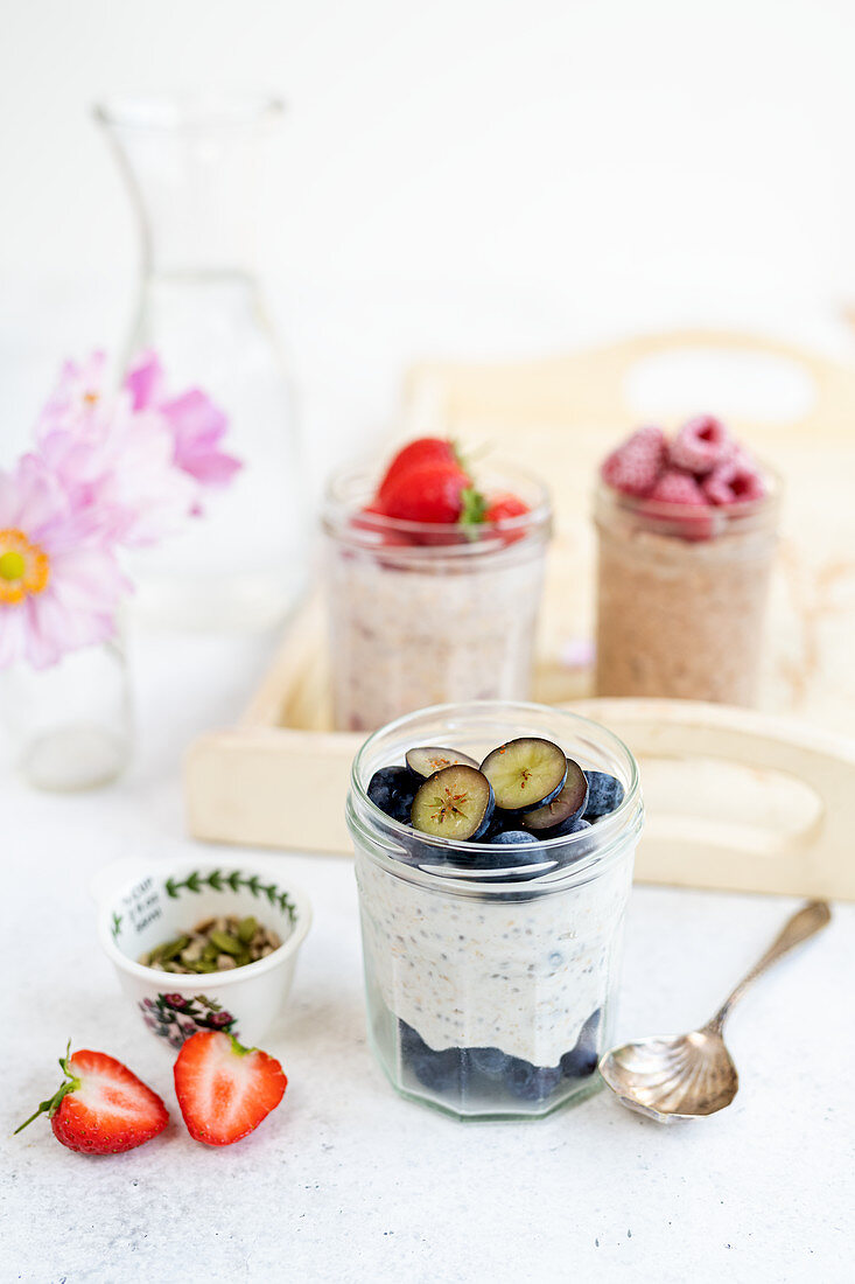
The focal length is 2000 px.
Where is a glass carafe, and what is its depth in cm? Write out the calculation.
Position in the image: (212, 354)
Opposite edges: (186, 103), (243, 627)
Size in pixels = sqrt((243 - 186)**2 + (627 - 103)**2) = 527 px
Actual size ~ 21.3 cm
Distance from the camera = focal length * actual size / size in pixels = 2000 * 21.3 / 527 = 80.8 cm
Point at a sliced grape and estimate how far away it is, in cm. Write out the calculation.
Position in the image: (454, 804)
Opposite edges: (412, 822), (492, 787)
Size in pixels = sqrt((492 - 412)**2 + (822 - 787)**2) = 87 px
Actual size ~ 2.3 cm
Distance from the camera = focal length * actual size / size in pixels = 2000 * 2.3 / 87 = 52.9 cm
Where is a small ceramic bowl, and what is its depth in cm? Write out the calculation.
Position in the image: (176, 912)
Opposite edges: (97, 899), (292, 981)
Size in pixels = sqrt((292 - 97)**2 + (981 - 899)**2) = 212 px
Actual size ~ 6.3 cm
Distance from the camera = focal length * actual size / size in pixels = 2000 * 6.3 / 212 = 59.4 cm
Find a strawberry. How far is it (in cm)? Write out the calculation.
Position in the image: (102, 1105)
Opposite edges: (54, 1093), (167, 1122)
Size in pixels = sqrt((167 - 54)**2 + (1122 - 1093)**2) = 117 px
Actual size ~ 3.2 cm
Distance from the camera = focal length * actual size / size in pixels = 2000 * 3.2 / 117 = 54.7 cm
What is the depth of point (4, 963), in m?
0.63
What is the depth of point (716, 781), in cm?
70.2
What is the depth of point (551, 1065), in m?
0.56
